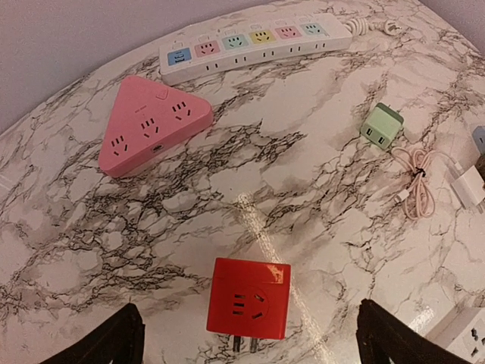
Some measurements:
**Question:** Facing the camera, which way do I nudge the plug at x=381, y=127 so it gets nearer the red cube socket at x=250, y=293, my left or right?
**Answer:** right

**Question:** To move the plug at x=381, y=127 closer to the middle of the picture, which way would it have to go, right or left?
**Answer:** left

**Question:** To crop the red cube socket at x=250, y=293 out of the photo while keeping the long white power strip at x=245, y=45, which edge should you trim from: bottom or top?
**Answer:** bottom

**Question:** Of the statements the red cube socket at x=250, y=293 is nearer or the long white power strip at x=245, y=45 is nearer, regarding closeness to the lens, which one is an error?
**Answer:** the long white power strip is nearer

